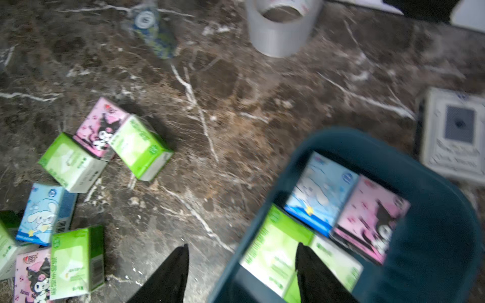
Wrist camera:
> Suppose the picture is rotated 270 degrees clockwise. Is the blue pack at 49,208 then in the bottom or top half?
bottom
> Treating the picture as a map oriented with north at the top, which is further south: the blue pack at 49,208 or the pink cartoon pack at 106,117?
the blue pack
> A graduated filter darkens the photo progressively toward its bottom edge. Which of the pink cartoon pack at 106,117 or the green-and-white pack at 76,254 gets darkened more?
the green-and-white pack
